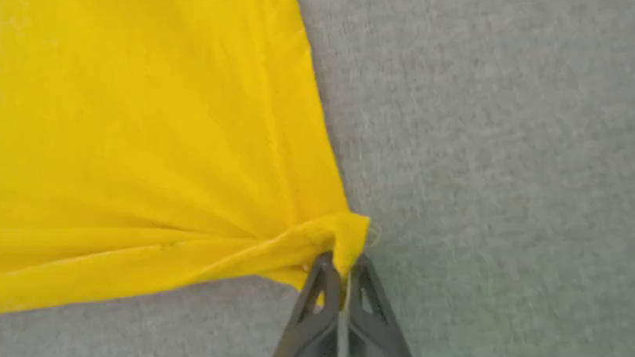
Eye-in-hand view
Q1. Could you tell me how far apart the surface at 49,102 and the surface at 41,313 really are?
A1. 6.8cm.

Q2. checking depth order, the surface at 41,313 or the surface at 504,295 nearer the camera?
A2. The surface at 504,295.

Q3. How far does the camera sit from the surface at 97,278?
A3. 11.3cm.

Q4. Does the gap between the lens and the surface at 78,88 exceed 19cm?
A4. No.

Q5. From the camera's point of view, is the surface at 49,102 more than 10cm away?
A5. Yes.

